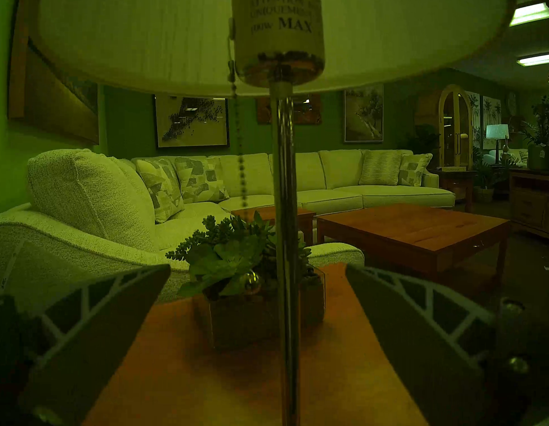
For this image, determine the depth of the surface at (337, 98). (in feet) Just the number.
10.5
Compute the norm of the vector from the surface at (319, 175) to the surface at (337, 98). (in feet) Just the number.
3.5
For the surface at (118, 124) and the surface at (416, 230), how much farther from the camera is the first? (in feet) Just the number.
2.6
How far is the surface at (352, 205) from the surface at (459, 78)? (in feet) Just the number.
12.2
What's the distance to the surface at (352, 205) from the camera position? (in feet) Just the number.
8.1
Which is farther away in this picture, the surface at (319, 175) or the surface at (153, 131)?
surface at (319, 175)
